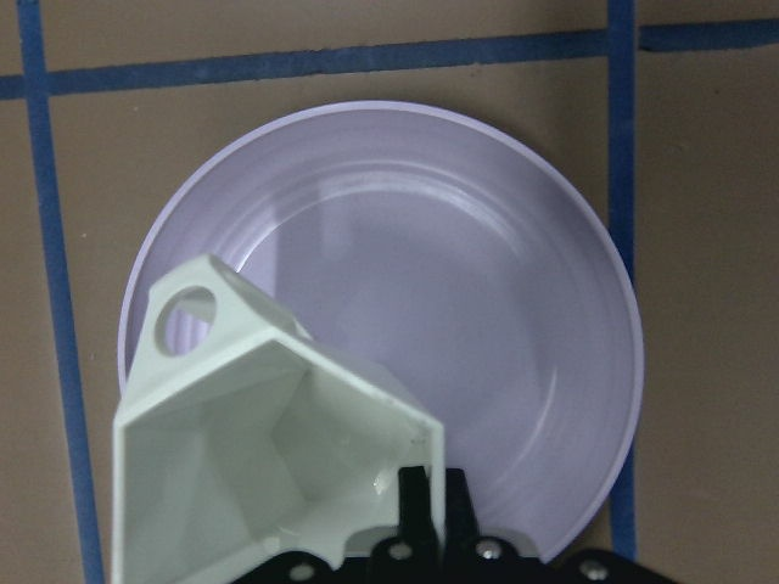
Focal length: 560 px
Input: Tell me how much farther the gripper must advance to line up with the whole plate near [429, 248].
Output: I'd say 0.071 m.
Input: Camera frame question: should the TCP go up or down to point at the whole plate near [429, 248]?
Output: Up, as the camera sees it.
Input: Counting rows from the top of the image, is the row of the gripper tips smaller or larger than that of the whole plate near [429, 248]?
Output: The row number is larger for the gripper tips.
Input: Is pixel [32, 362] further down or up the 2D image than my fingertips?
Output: In the 2D image, pixel [32, 362] appears further up.
